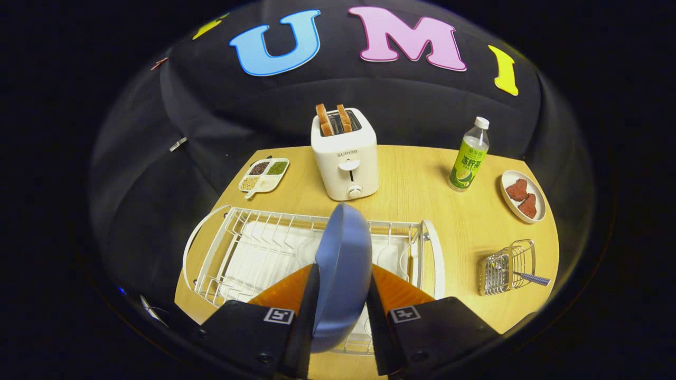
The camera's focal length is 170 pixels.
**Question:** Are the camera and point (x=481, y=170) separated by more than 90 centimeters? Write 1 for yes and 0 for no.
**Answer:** 0

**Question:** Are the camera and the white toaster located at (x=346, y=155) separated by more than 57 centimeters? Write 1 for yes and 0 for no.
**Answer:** 0

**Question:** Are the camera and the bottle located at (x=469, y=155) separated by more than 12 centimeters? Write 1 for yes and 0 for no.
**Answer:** 1

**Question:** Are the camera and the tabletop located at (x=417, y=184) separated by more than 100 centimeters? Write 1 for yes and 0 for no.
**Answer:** 0

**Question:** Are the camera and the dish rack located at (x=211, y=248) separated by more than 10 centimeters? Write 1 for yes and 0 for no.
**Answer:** 1

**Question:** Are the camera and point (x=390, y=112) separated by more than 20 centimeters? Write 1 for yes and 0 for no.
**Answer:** 1

